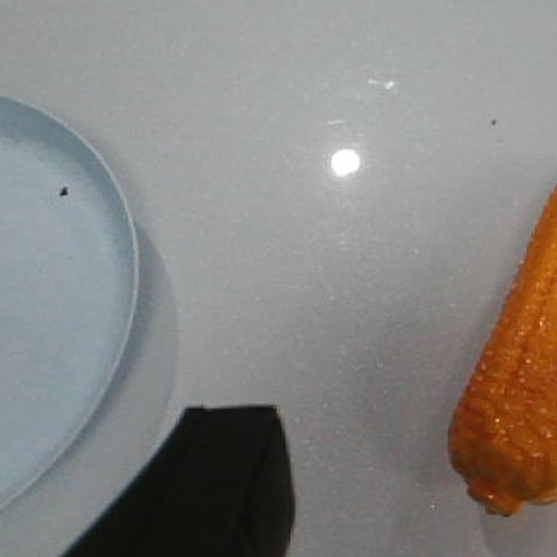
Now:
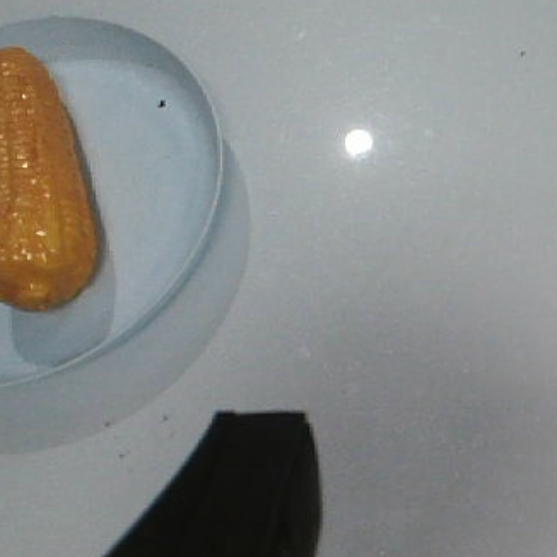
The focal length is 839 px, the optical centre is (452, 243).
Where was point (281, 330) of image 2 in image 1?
hidden
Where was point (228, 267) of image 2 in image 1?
[155, 398]
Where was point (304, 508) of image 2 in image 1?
on the gripper
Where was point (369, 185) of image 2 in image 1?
[321, 288]
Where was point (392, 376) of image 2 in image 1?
[353, 529]
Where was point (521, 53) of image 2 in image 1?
[493, 120]
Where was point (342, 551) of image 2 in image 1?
out of view
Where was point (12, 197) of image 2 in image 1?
out of view
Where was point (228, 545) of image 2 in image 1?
on the gripper
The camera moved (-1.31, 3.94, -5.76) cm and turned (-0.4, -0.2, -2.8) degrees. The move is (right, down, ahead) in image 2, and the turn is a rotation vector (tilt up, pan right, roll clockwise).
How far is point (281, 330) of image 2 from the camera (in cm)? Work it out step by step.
Same point in image 1: hidden, so can't triangulate
Estimated depth ≈ 36.0 cm
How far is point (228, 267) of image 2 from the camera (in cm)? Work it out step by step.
Same point in image 1: (155, 398)
Lens distortion: small
Without the rotation = (155, 398) rotated by (0.4, 0.2, 2.8) degrees = (152, 377)
Parallax in y = 377 - 267 = 110 px
Pixels from centre = 377 - 243 = 134 px
Depth = (focal length · move down - pixels from centre · move ahead) / parallax = (839 · 3.94 - 134 · (-5.76)) / 110 = (3305.66 - (-771.84)) / 110 = 4077.5 / 110 = 37.1 cm
